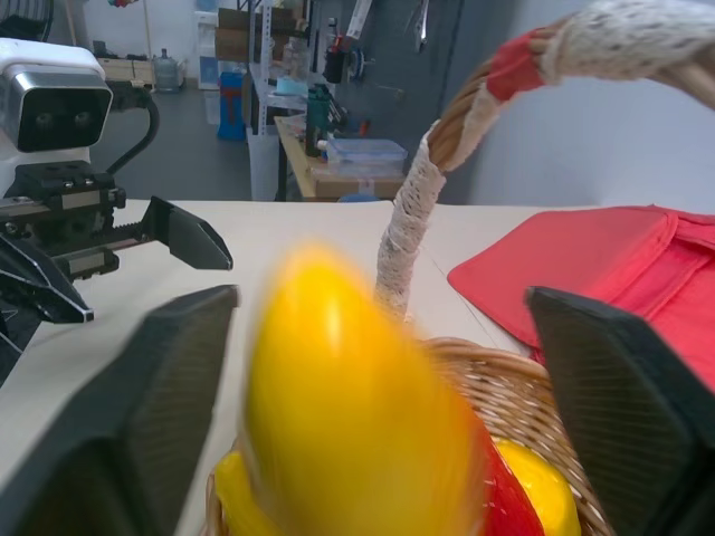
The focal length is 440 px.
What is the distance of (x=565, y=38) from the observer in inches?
4.33

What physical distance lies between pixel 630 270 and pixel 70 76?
450 millimetres

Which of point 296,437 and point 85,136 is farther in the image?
point 85,136

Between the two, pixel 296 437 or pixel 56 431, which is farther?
pixel 296 437

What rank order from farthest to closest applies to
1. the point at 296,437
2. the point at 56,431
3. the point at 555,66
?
the point at 555,66 > the point at 296,437 > the point at 56,431

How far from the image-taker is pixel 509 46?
0.126m

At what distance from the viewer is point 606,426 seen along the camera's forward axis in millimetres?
71

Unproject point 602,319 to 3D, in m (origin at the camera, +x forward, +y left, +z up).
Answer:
(0.074, -0.042, -0.009)

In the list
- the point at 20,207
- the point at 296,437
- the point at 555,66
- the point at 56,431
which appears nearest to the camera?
the point at 56,431

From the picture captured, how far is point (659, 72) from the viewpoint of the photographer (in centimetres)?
9.6

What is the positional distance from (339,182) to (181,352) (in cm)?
95.9

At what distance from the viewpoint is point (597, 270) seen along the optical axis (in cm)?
42.2

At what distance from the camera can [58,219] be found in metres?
0.205

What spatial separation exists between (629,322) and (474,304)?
0.411 m

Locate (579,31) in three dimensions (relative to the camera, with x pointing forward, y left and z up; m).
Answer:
(0.106, -0.056, 0.057)

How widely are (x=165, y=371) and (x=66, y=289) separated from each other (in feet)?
0.388

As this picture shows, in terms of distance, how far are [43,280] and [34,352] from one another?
0.767 ft

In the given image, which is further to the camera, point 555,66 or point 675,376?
point 555,66

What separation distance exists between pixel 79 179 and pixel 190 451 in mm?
187

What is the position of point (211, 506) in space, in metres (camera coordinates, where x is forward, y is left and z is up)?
(0.153, 0.049, -0.084)

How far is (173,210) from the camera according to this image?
23.4 cm

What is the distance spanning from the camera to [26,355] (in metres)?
0.332

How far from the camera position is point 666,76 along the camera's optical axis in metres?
0.097
